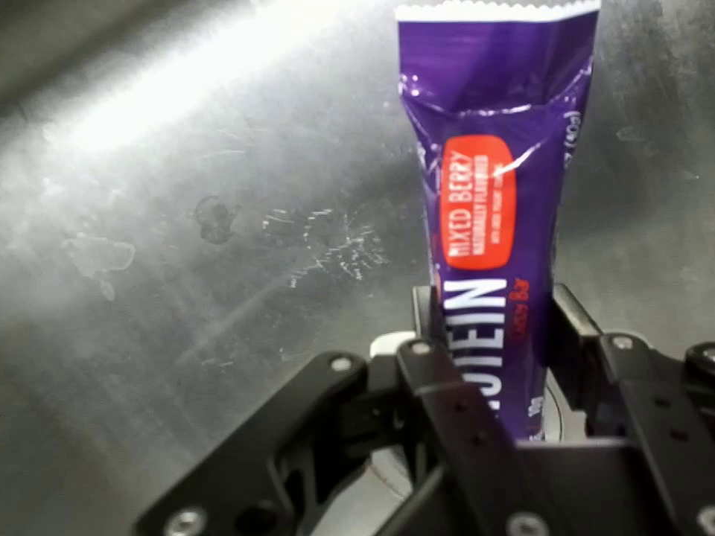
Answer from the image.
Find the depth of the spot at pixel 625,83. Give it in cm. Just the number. 21.9
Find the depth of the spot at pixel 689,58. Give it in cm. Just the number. 21.1
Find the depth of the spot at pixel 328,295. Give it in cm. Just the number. 28.2
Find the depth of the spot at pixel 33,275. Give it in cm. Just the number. 29.2
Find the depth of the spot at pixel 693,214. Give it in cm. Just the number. 23.4
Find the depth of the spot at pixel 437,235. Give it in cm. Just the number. 14.1
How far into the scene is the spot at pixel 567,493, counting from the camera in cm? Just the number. 8.3
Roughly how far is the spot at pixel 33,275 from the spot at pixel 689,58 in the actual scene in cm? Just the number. 32.4
